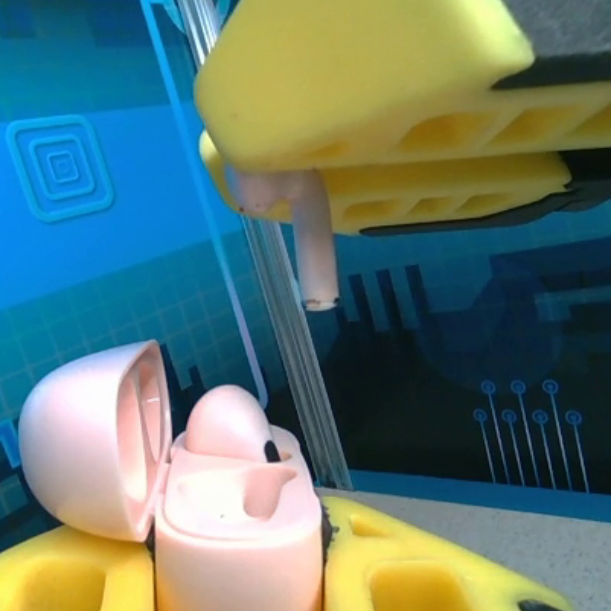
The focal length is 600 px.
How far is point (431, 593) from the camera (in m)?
0.07
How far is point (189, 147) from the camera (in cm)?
82.1
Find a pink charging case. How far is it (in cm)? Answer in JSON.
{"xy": [238, 514], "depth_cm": 7.1}
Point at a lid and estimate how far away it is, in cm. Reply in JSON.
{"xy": [96, 422], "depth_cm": 7.2}
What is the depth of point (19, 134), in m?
0.65
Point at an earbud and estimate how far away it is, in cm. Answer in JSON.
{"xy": [227, 424], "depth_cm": 8.5}
